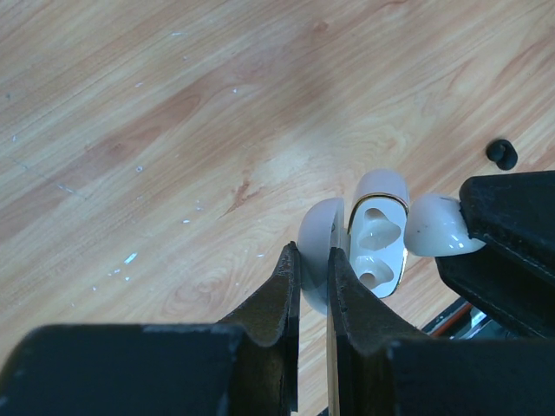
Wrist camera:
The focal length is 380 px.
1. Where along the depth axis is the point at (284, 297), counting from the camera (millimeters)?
That's 94 millimeters.
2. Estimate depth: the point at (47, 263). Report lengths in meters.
I'd say 0.220 meters.
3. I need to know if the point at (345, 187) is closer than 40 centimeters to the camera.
yes
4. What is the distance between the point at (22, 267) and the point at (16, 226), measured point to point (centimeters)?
Approximately 2.3 centimeters.
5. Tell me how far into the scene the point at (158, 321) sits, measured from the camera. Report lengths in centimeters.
Roughly 24.9 centimeters.
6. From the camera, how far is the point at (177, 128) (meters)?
The camera is 0.217 meters from the point at (177, 128).
